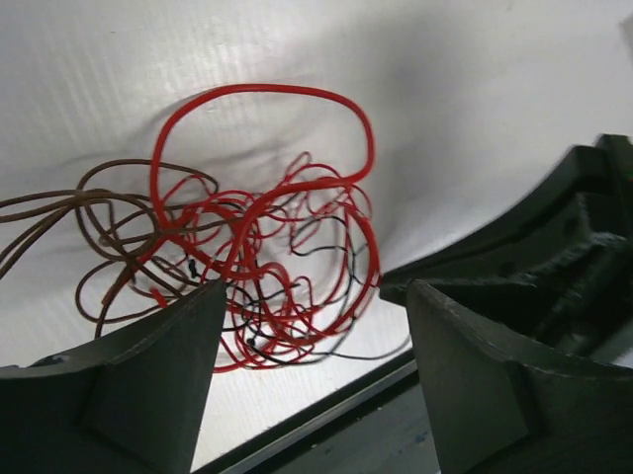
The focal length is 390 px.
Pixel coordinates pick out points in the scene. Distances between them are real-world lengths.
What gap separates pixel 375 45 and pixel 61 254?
164 millimetres

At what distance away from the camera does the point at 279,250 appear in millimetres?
199

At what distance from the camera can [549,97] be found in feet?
0.830

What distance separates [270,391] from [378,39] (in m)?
0.201

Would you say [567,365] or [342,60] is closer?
[567,365]

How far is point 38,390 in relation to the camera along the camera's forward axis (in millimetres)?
52

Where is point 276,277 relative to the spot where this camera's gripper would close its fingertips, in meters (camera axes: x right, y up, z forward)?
(-0.020, -0.001, 0.053)

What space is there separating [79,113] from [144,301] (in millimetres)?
82

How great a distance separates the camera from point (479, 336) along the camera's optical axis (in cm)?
8.9

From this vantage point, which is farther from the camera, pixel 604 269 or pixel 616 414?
pixel 604 269

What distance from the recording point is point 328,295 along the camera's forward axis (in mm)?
226

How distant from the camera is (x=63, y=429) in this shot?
58 mm

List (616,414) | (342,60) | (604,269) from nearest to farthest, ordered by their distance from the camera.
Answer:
(616,414) → (604,269) → (342,60)

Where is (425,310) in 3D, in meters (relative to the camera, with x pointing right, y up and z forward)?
(0.034, -0.022, 0.125)

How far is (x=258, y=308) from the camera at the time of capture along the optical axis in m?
0.202

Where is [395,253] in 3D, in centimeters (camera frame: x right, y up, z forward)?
(4.7, -0.6, 23.9)

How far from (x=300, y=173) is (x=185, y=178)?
0.054 meters

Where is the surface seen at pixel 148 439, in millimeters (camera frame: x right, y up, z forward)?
(-37, -43, 84)

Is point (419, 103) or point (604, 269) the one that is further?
point (419, 103)

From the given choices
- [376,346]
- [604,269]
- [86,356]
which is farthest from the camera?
[376,346]

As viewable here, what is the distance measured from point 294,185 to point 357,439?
210mm

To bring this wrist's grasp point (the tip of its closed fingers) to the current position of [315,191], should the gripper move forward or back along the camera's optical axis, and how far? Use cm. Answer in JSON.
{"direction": "forward", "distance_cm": 4.6}

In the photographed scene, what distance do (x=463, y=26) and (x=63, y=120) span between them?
0.628 feet

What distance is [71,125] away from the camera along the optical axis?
0.451 ft

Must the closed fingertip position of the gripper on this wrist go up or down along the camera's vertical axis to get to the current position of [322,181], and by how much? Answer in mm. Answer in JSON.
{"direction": "up", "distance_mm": 47}

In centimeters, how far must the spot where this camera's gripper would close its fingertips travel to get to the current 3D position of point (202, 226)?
5.9

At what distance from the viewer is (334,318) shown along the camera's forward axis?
23.4 centimetres
